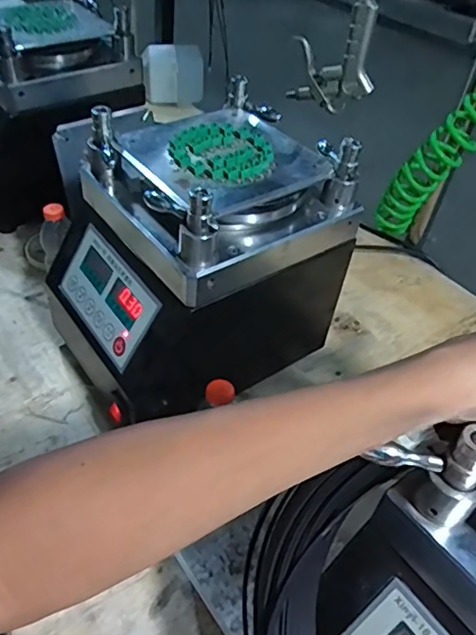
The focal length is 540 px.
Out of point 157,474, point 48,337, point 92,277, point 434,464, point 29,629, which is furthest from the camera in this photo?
point 48,337

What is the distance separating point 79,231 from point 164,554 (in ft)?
1.362

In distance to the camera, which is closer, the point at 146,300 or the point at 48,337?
the point at 146,300

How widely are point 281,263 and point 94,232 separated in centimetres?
21.1

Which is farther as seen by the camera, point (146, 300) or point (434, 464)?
point (146, 300)

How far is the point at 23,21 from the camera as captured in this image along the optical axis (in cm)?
77.9

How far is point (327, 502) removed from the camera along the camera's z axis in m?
0.338

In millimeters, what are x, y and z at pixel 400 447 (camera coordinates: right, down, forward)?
(91, 74, 312)

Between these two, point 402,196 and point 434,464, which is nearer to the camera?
point 434,464

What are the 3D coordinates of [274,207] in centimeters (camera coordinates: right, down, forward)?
(3.3, -10.2, 50.8)

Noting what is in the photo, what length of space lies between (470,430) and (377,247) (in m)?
0.642

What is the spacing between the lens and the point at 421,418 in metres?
0.274

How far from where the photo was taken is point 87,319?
0.576m

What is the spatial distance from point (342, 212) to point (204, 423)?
0.345 meters

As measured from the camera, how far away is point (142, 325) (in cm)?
51.9

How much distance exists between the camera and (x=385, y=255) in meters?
0.889

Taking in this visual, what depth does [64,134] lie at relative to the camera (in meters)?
0.803

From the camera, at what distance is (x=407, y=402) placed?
0.267 metres

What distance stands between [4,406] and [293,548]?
422 mm

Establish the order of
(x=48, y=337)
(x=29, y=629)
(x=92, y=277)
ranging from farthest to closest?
(x=48, y=337) → (x=92, y=277) → (x=29, y=629)

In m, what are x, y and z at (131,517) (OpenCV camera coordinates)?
(-0.051, 0.096, 0.255)

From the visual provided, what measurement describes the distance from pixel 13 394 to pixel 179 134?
363 millimetres

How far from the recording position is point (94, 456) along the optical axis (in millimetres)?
263
